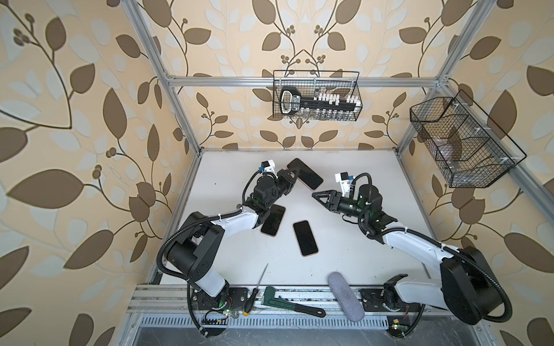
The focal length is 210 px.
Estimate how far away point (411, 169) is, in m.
1.177
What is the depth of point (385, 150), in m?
1.223
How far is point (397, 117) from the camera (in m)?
1.092
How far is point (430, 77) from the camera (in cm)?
92.8
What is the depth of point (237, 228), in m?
0.579
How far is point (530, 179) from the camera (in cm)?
57.6
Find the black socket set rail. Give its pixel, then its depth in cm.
(291, 102), 85.2 cm
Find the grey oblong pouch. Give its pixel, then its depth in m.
(344, 293), 0.733 m
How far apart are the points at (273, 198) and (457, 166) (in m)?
0.647
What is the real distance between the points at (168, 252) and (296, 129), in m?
0.861
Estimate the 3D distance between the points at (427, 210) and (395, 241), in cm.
59.8
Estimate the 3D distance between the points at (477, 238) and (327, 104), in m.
0.734
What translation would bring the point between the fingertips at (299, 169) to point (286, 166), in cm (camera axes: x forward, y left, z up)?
-0.8, 5.1, 1.1
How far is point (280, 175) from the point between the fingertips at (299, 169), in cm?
10.9
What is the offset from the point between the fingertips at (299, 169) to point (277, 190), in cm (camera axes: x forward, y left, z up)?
-9.0, 8.2, -7.3
